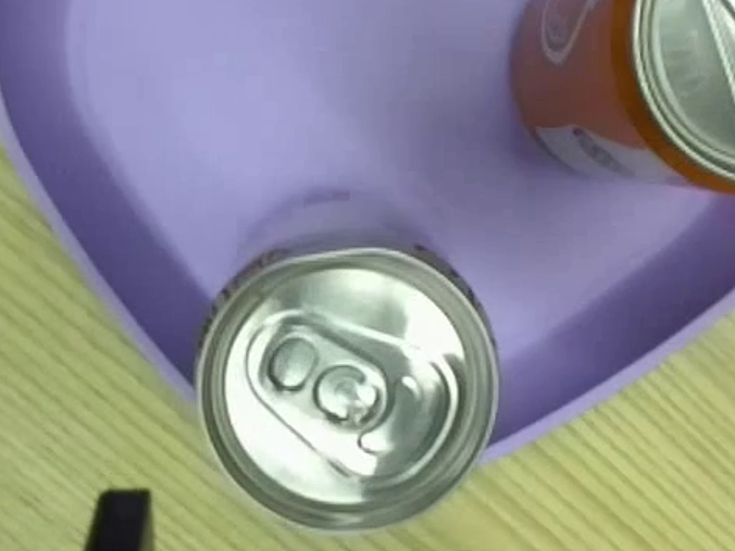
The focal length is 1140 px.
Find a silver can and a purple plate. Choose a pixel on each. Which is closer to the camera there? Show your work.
Silver can: at (343, 360), depth ≈ 18.9 cm
Purple plate: at (254, 5), depth ≈ 29.3 cm
Depths: 18.9 < 29.3
Closer: silver can
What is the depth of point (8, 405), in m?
0.323
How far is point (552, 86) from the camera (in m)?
0.243
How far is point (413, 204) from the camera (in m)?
0.302
